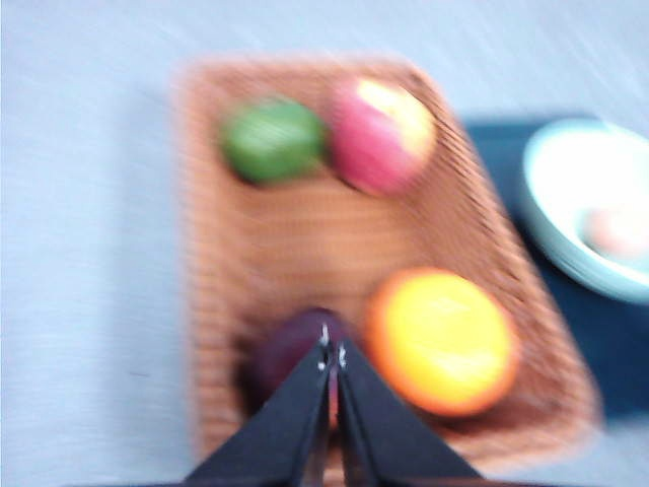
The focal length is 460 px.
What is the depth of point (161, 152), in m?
0.38
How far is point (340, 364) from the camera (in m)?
0.11
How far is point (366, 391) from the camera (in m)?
0.10
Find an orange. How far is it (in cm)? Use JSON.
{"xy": [440, 339], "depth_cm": 23.9}
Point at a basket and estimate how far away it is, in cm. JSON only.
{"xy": [276, 251], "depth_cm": 32.6}
